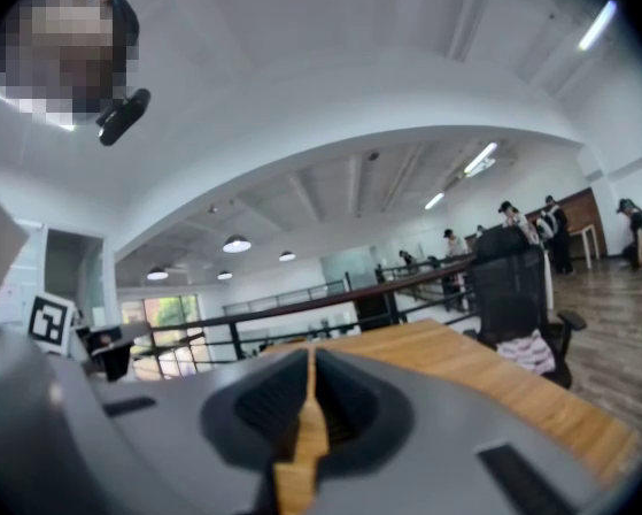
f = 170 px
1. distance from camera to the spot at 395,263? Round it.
600 cm
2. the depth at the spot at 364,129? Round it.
124 cm
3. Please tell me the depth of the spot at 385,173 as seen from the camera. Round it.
436 cm
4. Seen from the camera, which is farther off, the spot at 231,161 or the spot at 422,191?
the spot at 422,191
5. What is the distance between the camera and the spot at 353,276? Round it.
628 cm
